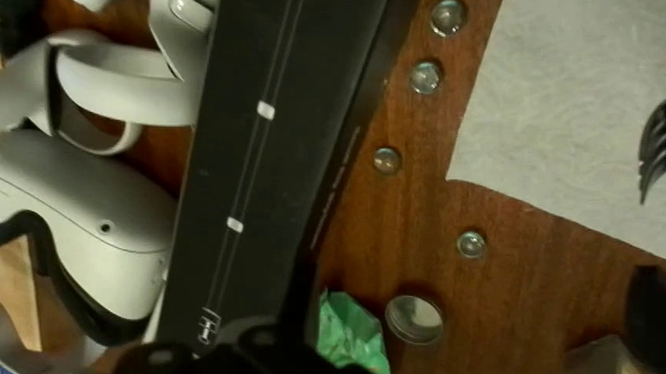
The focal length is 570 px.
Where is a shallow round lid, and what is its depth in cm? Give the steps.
Pixel: (414, 320)
Endpoints: (385, 320), (442, 320)
Apparent span = 442 − 385 = 57 px
True span ≈ 4.1 cm
Distance = focal length × true span / apparent span = 570 × 4.1 / 57 = 41.0 cm
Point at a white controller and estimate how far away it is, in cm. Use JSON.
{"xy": [132, 97], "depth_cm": 32.0}
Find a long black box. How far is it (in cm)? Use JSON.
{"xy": [265, 117], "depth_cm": 30.6}
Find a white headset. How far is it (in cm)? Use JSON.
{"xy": [82, 204], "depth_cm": 39.3}
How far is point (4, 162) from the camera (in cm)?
39.2
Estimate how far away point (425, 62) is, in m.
0.328
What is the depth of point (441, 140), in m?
0.348
